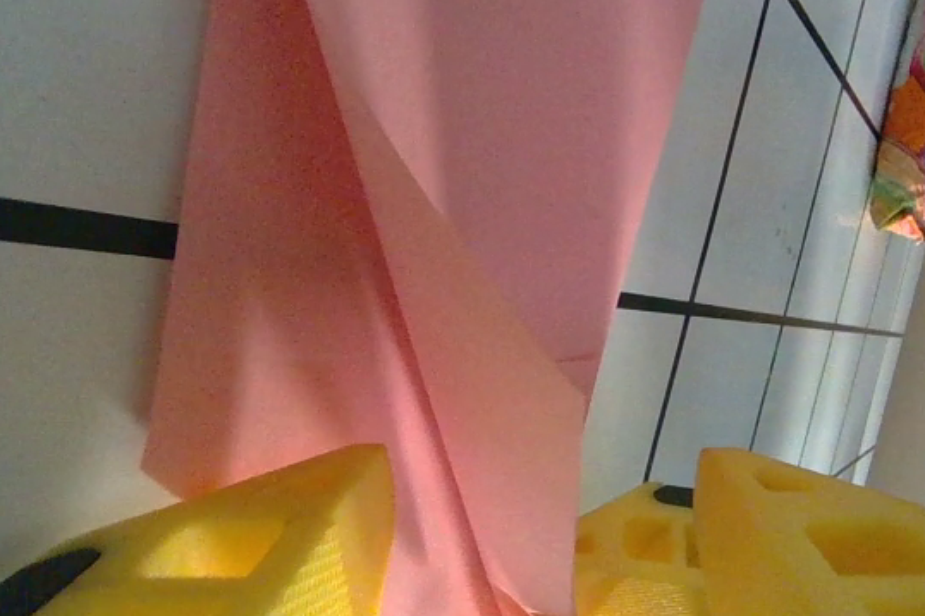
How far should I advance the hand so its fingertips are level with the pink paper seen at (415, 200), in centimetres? Roughly 1.9 cm.
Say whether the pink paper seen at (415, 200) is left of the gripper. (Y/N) Y.
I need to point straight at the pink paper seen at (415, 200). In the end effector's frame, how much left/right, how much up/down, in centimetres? Left: 1.8 cm, then up: 3.3 cm.
